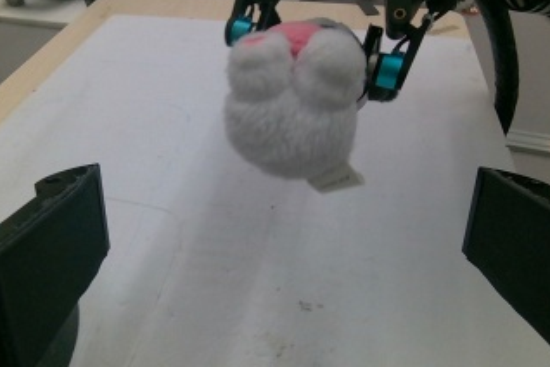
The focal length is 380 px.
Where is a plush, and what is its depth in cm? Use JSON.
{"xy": [296, 63], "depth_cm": 12.4}
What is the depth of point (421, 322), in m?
0.240
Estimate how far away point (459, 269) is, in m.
0.263
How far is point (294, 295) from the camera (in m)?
0.257
